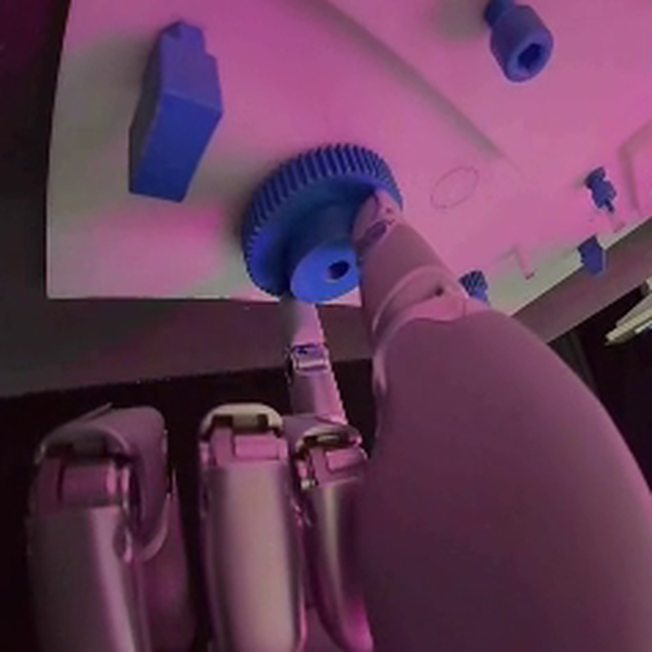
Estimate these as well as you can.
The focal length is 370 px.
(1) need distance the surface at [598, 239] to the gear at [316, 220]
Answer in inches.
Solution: 10.9 in
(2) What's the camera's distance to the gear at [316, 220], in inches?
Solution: 4.6 in
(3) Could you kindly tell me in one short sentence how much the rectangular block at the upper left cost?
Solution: I'm sorry, but I can't tell its price from the photo.
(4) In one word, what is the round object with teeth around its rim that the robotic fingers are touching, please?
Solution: Gear
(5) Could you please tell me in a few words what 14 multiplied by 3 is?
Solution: It is 42.
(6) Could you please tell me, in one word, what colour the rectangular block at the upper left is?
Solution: Blue
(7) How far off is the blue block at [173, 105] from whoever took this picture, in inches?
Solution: 2.4 in
